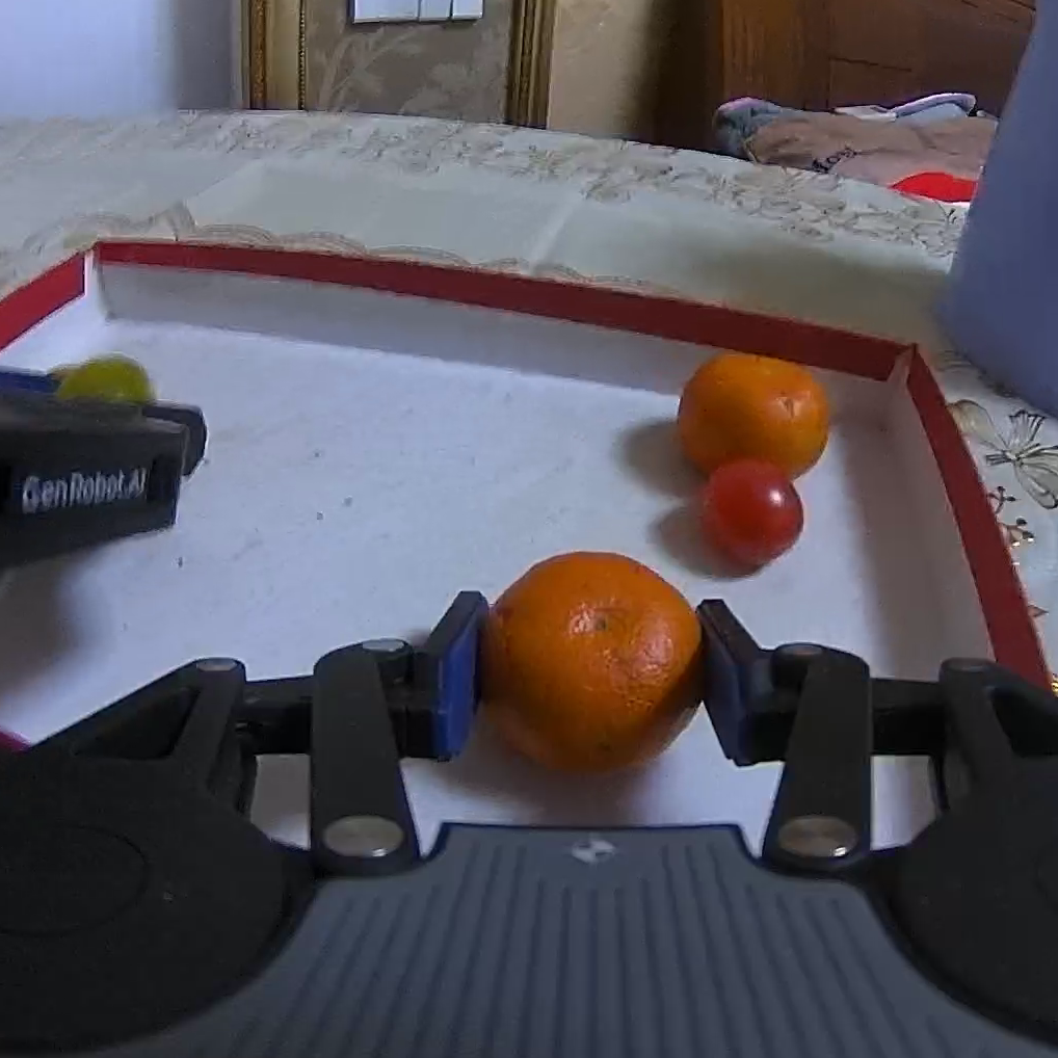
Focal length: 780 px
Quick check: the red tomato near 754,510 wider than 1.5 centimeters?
Yes.
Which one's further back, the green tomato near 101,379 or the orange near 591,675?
The green tomato, by depth.
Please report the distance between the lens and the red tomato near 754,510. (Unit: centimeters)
The red tomato near 754,510 sits about 19.1 centimeters away.
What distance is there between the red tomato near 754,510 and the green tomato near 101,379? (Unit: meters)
About 0.168 meters.
